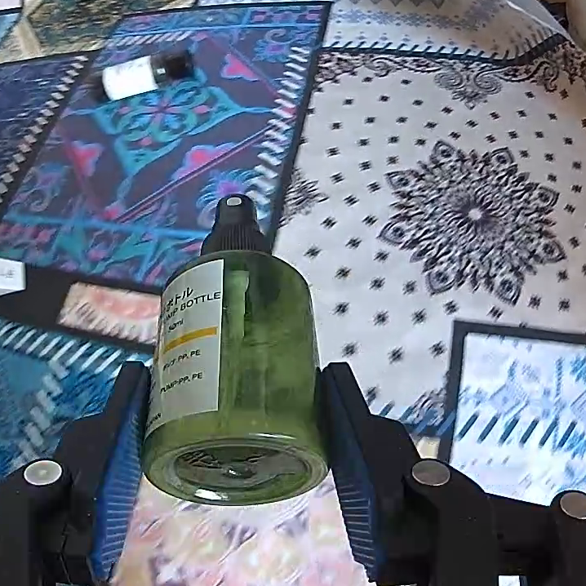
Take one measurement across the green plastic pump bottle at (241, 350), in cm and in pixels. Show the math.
Physical span ≈ 3.5 cm
Opposite edges: (153, 358), (316, 345)
Span in the image = √((316 − 153)² + (358 − 345)²) = 164 px
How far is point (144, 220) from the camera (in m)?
0.293
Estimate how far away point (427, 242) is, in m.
0.243
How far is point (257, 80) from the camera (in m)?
0.336
